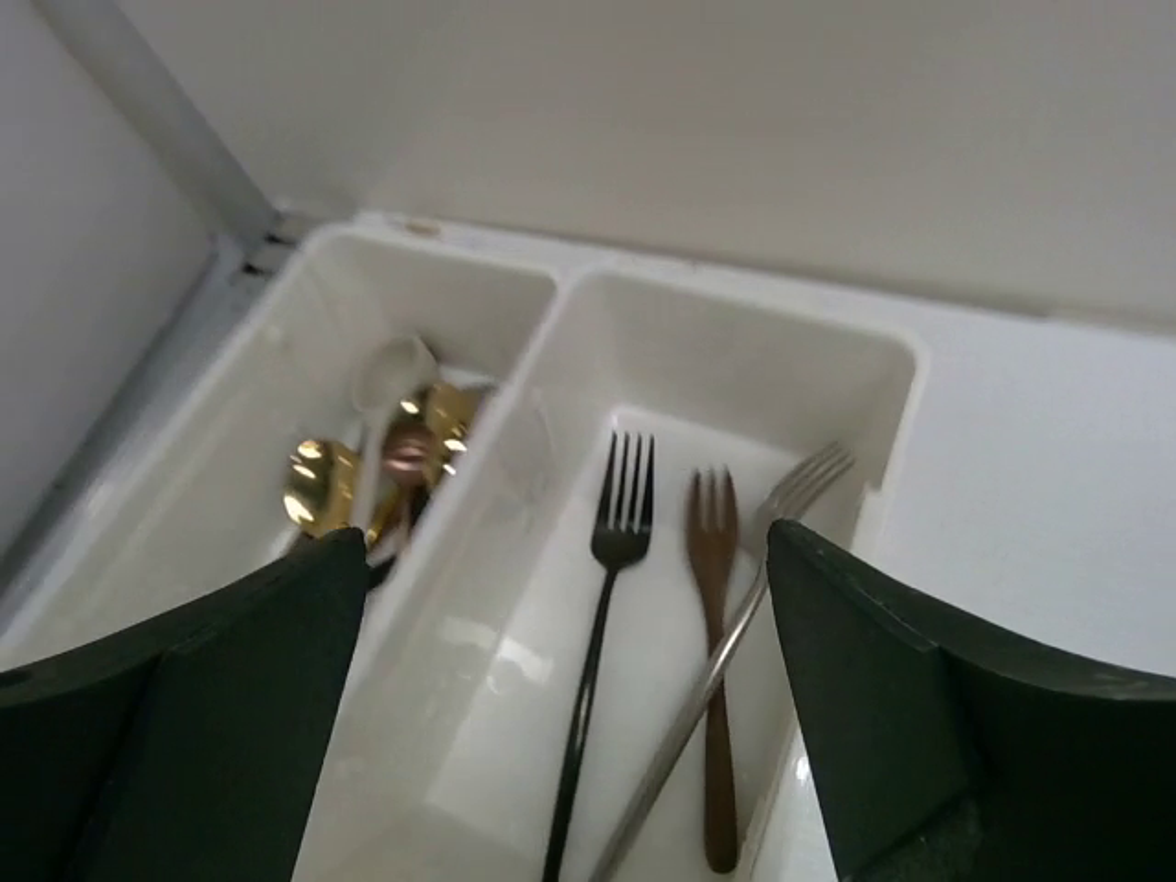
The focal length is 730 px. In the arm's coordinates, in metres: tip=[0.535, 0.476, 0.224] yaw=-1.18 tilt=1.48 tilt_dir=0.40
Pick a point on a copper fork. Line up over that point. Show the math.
Copper fork: pixel (719, 772)
Going straight down, the gripper lands at: (661, 735)
Offset right in the image ≈ 0.020 m
Offset up in the image ≈ -0.016 m
Image right, in the arm's axes = (cos(yaw), sin(yaw)) = (cos(-1.18), sin(-1.18)) = (0.381, -0.925)
Image up, in the arm's axes = (-sin(yaw), cos(yaw)) = (0.925, 0.381)
Move = offset right × image right + offset up × image up = 0.020 × (0.381, -0.925) + (-0.016) × (0.925, 0.381) = (-0.007, -0.025) m
Target = tip + move = (0.535, 0.476) + (-0.007, -0.025) = (0.528, 0.451) m
Distance to move = √((-0.007)² + (-0.025)²) = 0.026 m
Lined up to begin with (within 0.02 m)? 0.026 ≥ 0.02, so no
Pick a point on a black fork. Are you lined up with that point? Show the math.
Black fork: pixel (623, 537)
Going straight down, the gripper lands at: (661, 735)
Offset right in the image ≈ -0.010 m
Offset up in the image ≈ 0.081 m
Image right, in the arm's axes = (cos(yaw), sin(yaw)) = (cos(-1.18), sin(-1.18)) = (0.381, -0.925)
Image up, in the arm's axes = (-sin(yaw), cos(yaw)) = (0.925, 0.381)
Move = offset right × image right + offset up × image up = -0.010 × (0.381, -0.925) + 0.081 × (0.925, 0.381) = (0.071, 0.040) m
Target = tip + move = (0.535, 0.476) + (0.071, 0.040) = (0.606, 0.516) m
Distance to move = √(0.071² + 0.040²) = 0.081 m
Lined up (within 0.02 m)? 0.081 ≥ 0.02, so no
